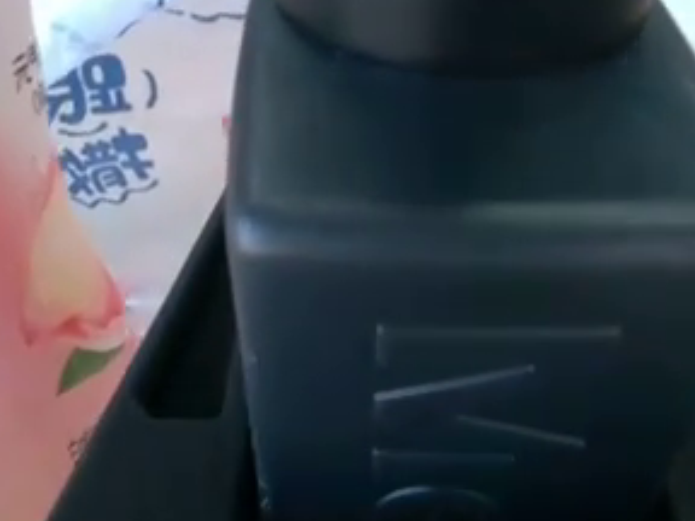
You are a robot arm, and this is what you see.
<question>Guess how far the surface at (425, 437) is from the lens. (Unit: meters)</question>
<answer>0.066 meters</answer>
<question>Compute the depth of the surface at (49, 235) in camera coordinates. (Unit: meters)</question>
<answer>0.143 meters</answer>
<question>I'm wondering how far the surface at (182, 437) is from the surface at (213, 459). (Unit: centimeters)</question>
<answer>0.4 centimeters</answer>
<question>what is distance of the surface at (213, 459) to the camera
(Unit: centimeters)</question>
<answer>7.6 centimeters</answer>
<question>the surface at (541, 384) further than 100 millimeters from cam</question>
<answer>no</answer>
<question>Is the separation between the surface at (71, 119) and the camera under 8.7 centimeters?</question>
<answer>no</answer>
